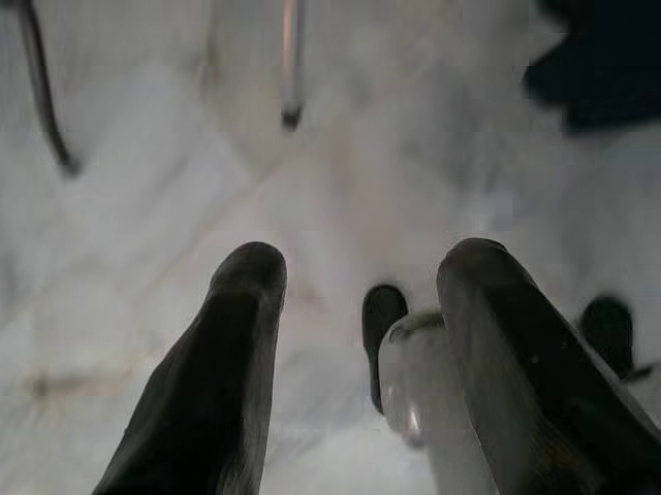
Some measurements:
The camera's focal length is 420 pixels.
(1) distance the surface at (332,302) and the surface at (287,168)
Solution: Approximately 21.0 centimeters.
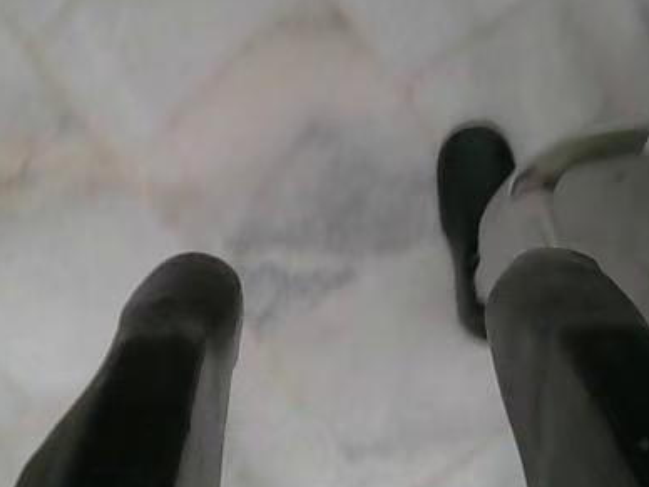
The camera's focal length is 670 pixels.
(2) distance the surface at (32,379) and the surface at (425,278)
Solution: Approximately 38.0 centimeters.
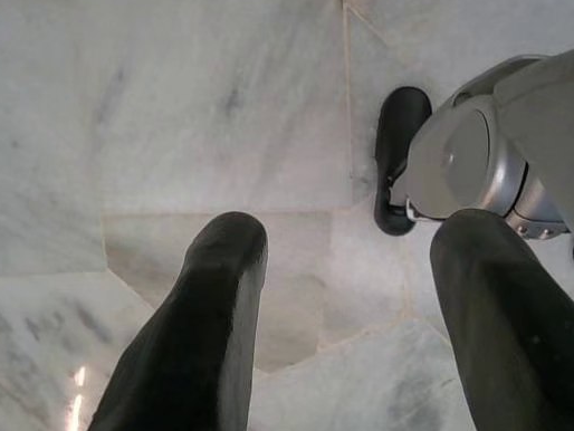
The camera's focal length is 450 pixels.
(3) distance the surface at (328,162) and the surface at (271,210)
Solution: Approximately 10.0 centimeters.
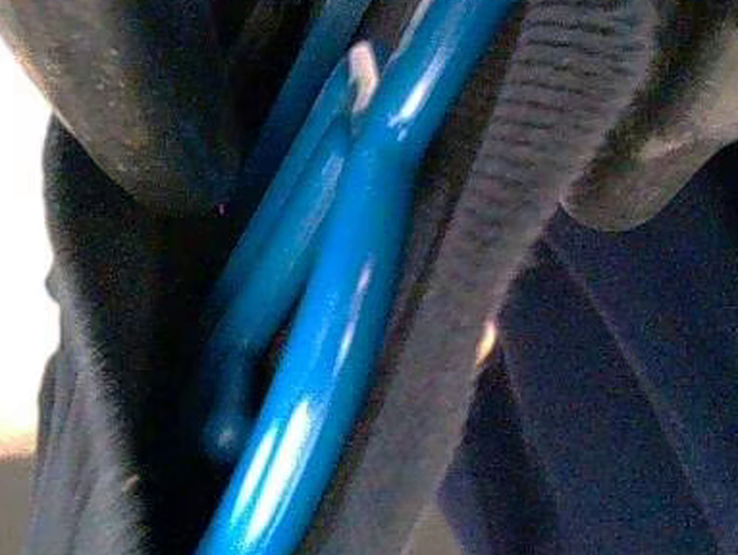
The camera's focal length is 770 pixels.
(4) distance the surface at (105,349) and the surface at (345,211)
Solution: Approximately 2.9 centimeters.
